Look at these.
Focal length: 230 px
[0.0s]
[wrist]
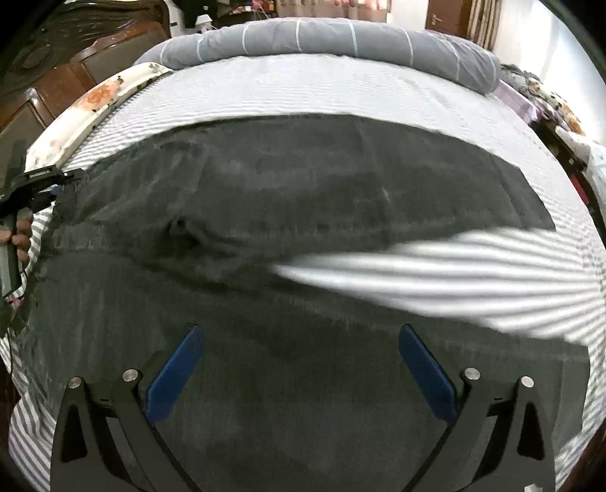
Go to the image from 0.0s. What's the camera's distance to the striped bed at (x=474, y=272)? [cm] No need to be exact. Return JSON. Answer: {"estimate_cm": 17}
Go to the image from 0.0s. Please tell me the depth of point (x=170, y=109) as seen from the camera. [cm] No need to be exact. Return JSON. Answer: {"estimate_cm": 35}
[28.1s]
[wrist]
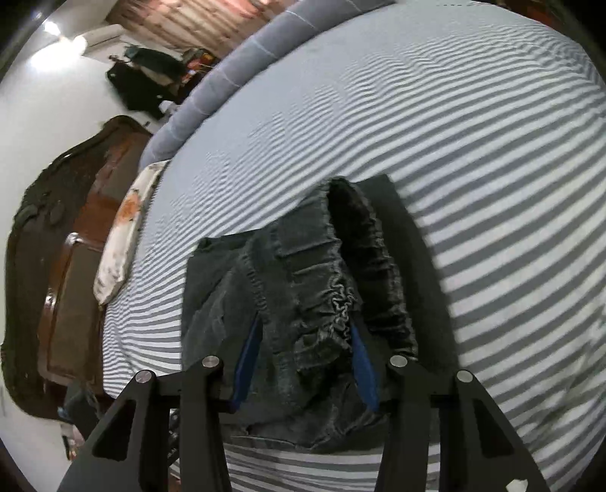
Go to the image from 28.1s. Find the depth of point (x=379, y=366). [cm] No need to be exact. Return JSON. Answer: {"estimate_cm": 7}
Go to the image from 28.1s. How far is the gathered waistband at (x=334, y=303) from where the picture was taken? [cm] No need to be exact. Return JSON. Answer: {"estimate_cm": 12}
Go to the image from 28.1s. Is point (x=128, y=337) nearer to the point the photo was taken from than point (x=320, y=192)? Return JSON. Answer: {"estimate": false}
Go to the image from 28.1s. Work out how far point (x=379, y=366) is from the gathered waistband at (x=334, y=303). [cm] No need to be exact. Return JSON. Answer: {"estimate_cm": 5}
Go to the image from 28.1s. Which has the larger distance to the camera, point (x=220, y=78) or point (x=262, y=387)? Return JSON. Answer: {"estimate": "point (x=220, y=78)"}
